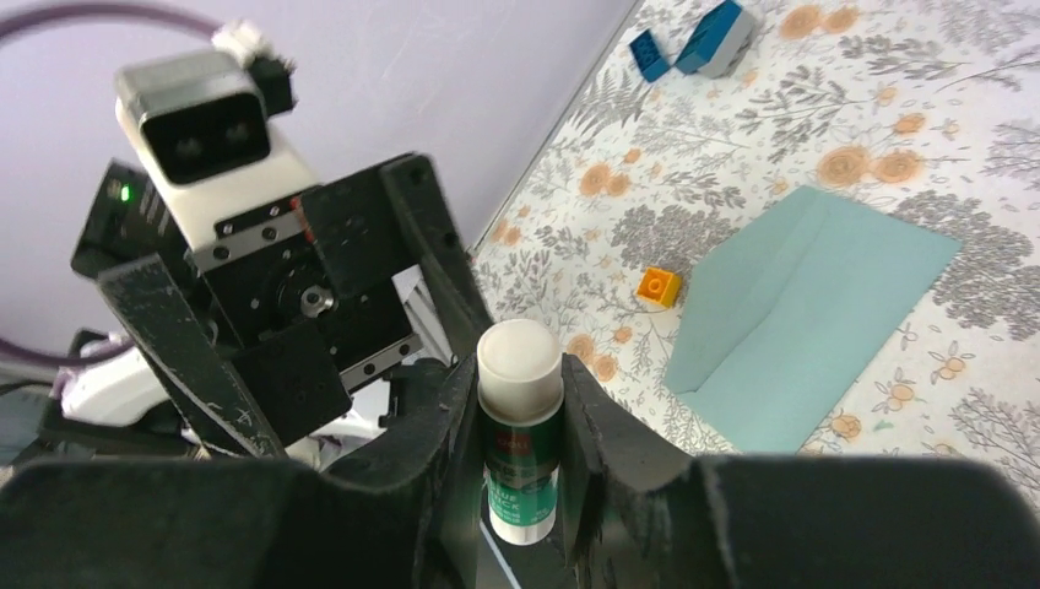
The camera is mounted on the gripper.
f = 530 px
In the depth comparison of the glue stick and the envelope, the closer one is the glue stick.
The envelope has a width of twenty-two centimetres.
